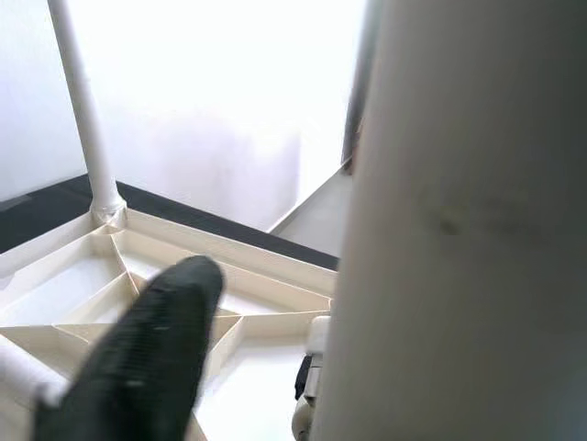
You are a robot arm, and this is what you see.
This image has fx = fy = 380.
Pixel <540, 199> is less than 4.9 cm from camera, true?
No
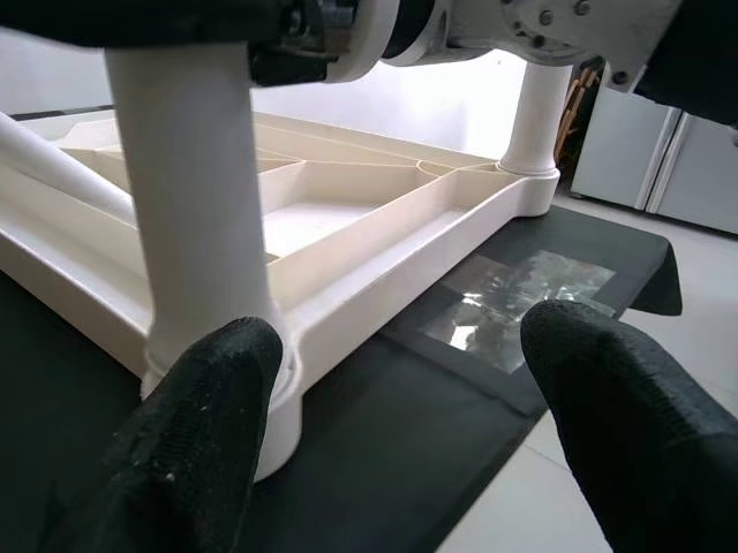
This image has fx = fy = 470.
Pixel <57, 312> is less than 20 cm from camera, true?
No
